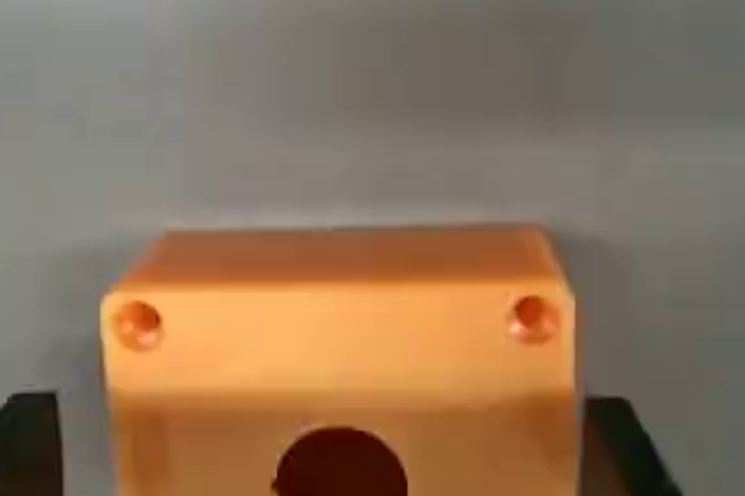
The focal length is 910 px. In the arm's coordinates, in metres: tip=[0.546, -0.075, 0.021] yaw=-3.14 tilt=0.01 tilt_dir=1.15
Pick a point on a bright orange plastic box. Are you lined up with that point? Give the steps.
Bright orange plastic box: pixel (341, 443)
Where the gripper would land: (326, 410)
Error right in the image ≈ 0.003 m
Error up in the image ≈ -0.004 m
Image right, in the arm's axes = (cos(yaw), sin(yaw)) = (cos(-3.14), sin(-3.14)) = (-1.000, -0.002)
Image up, in the arm's axes = (-sin(yaw), cos(yaw)) = (0.002, -1.000)
Move = error right * image right + error up * image up = 0.003 * (-1.000, -0.002) + (-0.004) * (0.002, -1.000) = (-0.003, 0.004) m
Goal = tip + move = (0.546, -0.075) + (-0.003, 0.004) = (0.543, -0.071) m
Distance to move = sqrt((-0.003)^2 + 0.004^2) = 0.005 m
Lined up (within 0.02 m)? 0.005 < 0.02, so yes
